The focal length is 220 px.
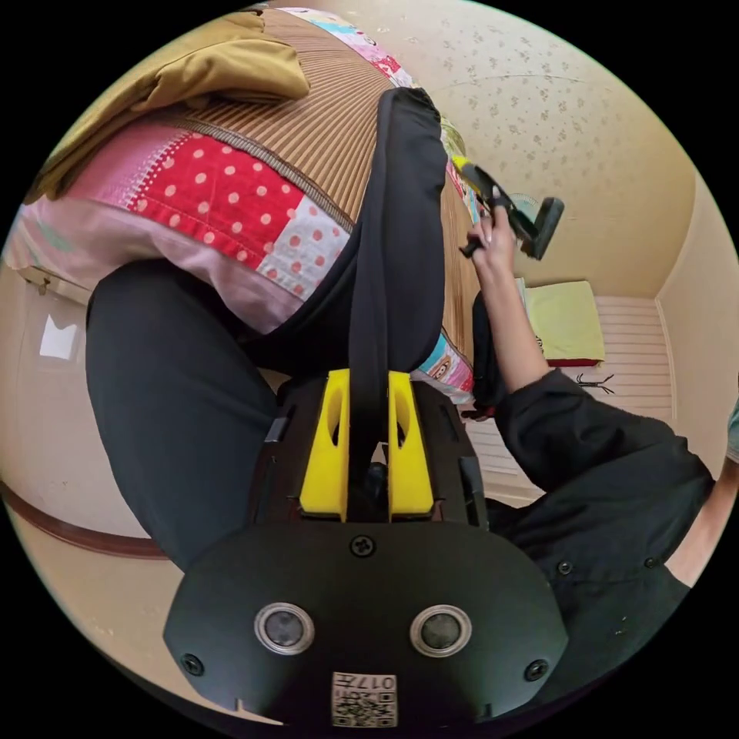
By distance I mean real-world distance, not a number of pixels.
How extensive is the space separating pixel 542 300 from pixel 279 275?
2.894m

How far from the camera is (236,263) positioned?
15.1cm

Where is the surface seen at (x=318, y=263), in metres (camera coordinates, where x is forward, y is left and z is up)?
(0.199, 0.056, 0.116)

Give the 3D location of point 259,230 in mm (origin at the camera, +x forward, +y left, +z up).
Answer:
(143, 97, 125)

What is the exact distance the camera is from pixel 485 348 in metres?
0.652

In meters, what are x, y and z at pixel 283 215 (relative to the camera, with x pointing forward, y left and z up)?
(0.150, 0.080, 0.144)

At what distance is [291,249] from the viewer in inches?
6.79

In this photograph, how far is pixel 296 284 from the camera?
0.199 m

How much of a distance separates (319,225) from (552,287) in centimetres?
295.3

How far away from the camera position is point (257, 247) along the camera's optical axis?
152 mm

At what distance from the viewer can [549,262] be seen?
5.580ft

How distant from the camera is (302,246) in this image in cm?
17.8

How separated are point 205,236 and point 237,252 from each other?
3.2 cm

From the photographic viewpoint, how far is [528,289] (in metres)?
2.113

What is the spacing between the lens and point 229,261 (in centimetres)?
14.6
